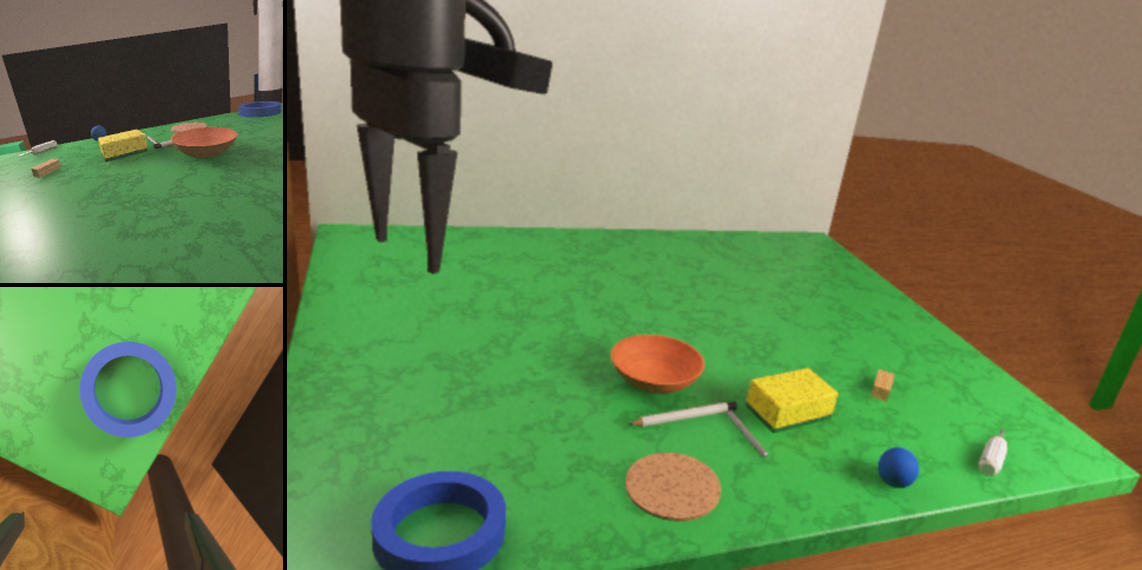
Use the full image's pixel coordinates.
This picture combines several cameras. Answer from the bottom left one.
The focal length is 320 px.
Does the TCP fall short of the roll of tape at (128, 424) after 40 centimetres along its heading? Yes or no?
No
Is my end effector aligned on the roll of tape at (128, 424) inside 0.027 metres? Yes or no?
Yes
